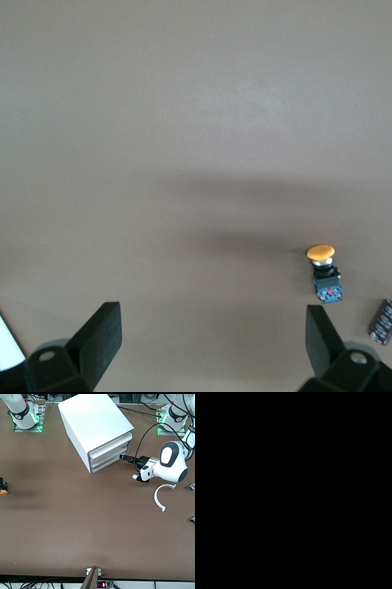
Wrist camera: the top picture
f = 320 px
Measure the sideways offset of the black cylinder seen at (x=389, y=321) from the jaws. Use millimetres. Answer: right by 237
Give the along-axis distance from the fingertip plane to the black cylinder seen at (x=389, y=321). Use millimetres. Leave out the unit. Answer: 280
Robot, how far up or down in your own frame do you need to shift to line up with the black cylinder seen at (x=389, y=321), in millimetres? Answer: down by 157
